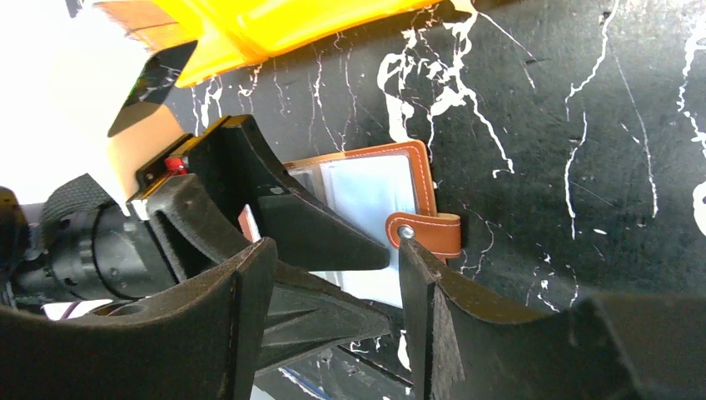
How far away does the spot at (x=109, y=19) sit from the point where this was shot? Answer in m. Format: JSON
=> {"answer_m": 0.121}
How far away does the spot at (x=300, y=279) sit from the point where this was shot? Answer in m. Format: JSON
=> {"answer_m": 0.161}
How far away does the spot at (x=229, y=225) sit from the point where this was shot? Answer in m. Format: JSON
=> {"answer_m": 0.152}
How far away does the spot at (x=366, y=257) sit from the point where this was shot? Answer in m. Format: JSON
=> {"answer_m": 0.221}
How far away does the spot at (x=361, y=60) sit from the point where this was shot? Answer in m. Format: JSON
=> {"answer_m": 0.208}
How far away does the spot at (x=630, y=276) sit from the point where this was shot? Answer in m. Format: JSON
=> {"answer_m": 0.148}
